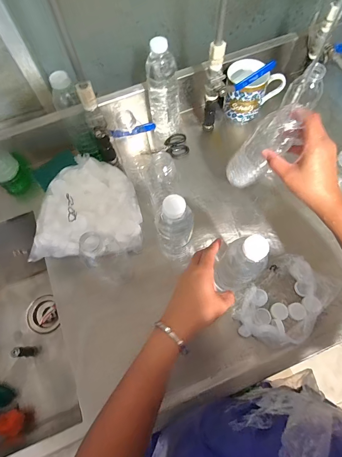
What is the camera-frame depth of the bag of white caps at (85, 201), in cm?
54.1
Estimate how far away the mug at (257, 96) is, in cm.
63.1
